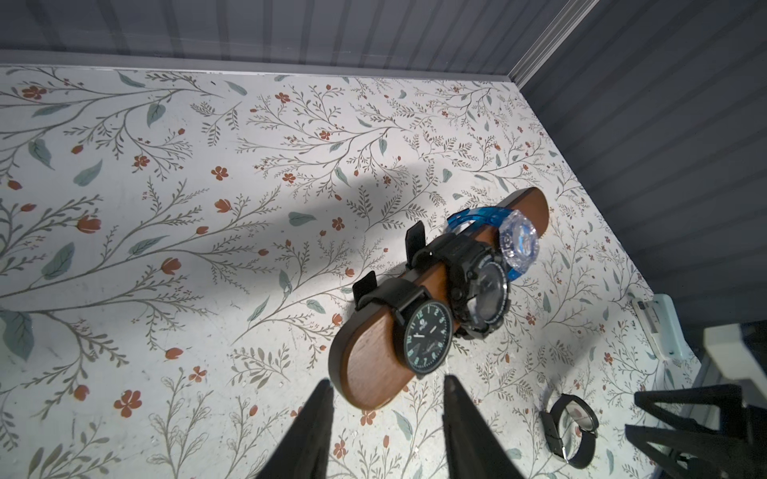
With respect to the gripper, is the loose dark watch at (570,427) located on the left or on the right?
Right.
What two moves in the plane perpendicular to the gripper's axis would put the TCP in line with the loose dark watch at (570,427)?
Right 24.9 cm, then down 28.2 cm.
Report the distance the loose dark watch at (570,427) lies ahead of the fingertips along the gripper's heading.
~15.0 cm.
